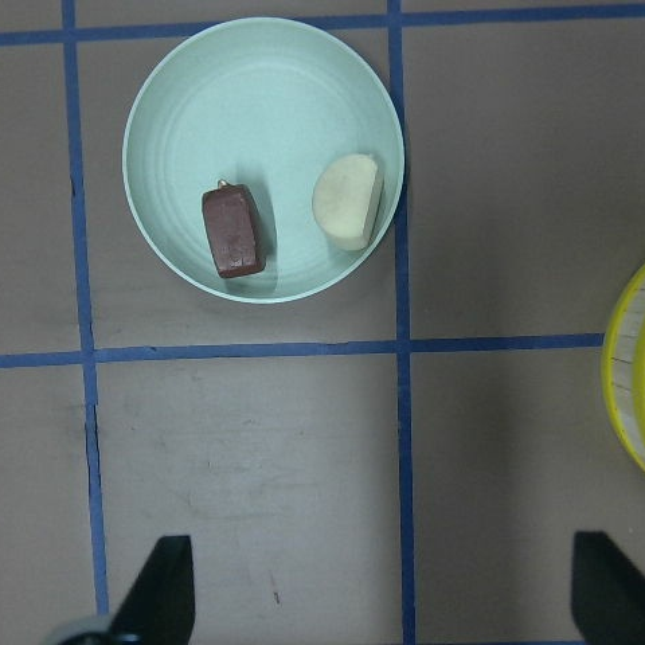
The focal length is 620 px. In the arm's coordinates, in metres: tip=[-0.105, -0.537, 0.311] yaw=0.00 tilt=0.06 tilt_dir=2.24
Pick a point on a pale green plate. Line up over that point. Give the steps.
Pale green plate: pixel (262, 100)
Spot straight below the gripper: (361, 375)
Gap right in the image ≈ -0.073 m
Gap up in the image ≈ 0.206 m
Image right, in the arm's axes = (cos(yaw), sin(yaw)) = (cos(0.00), sin(0.00)) = (1.000, 0.000)
Image up, in the arm's axes = (-sin(yaw), cos(yaw)) = (0.000, 1.000)
Move = gap right · image right + gap up · image up = -0.073 · (1.000, 0.000) + 0.206 · (0.000, 1.000) = (-0.073, 0.206) m
Target = tip + move = (-0.105, -0.537) + (-0.073, 0.206) = (-0.178, -0.331) m
Length of the move = √((-0.073)² + 0.206²) = 0.219 m
Lined up before moving (within 0.02 m)? 0.219 ≥ 0.02, so no
